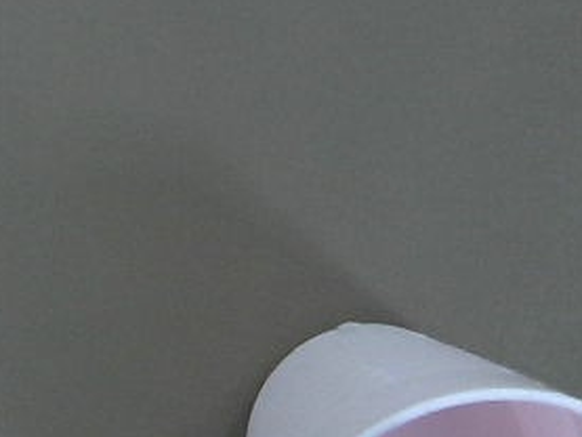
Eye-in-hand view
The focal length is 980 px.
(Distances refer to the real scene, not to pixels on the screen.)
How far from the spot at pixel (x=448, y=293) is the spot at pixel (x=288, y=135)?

about 5.5 centimeters

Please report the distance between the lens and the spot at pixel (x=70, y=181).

about 22.7 centimeters

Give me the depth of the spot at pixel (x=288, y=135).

about 23.4 centimeters

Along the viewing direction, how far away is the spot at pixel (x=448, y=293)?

about 24.6 centimeters

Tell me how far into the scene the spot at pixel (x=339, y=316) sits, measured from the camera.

about 24.2 centimeters

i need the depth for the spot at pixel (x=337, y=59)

about 23.3 centimeters

